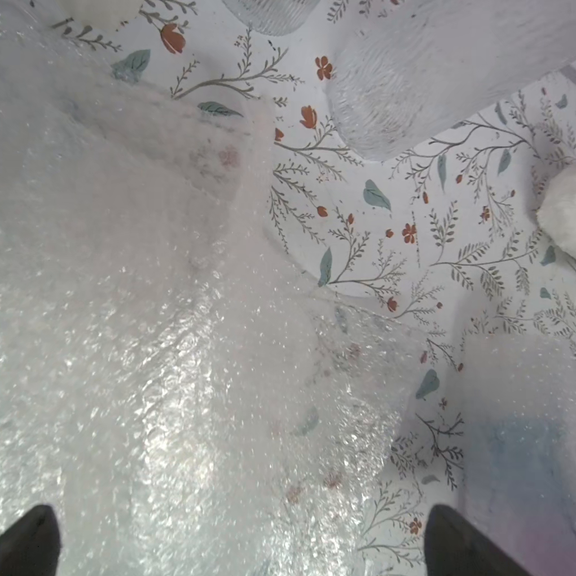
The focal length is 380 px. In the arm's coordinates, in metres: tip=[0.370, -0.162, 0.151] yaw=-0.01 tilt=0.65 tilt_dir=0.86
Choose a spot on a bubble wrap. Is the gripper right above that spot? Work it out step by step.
Bubble wrap: at (26, 319)
Going straight down, the gripper lands at: (141, 405)
Gap right in the image ≈ -0.058 m
Gap up in the image ≈ 0.048 m
Image right, in the arm's axes = (cos(yaw), sin(yaw)) = (cos(-0.01), sin(-0.01)) = (1.000, -0.010)
Image up, in the arm's axes = (-sin(yaw), cos(yaw)) = (0.010, 1.000)
Move = gap right × image right + gap up × image up = -0.058 × (1.000, -0.010) + 0.048 × (0.010, 1.000) = (-0.058, 0.049) m
Target = tip + move = (0.370, -0.162) + (-0.058, 0.049) = (0.312, -0.113) m
Distance to move = √((-0.058)² + 0.049²) = 0.076 m
Lined up (within 0.02 m)? 0.076 ≥ 0.02, so no
